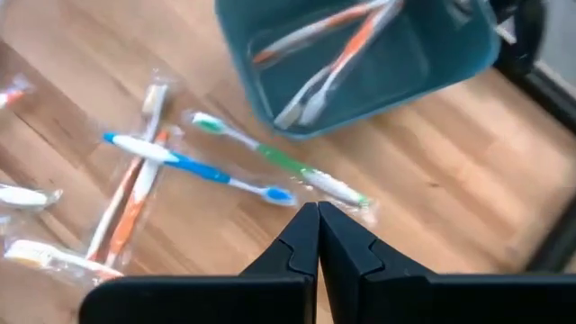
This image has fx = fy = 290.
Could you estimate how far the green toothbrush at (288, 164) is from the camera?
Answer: 28.7cm
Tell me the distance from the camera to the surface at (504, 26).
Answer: 30.9cm
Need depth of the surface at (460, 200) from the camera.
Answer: 29.9cm
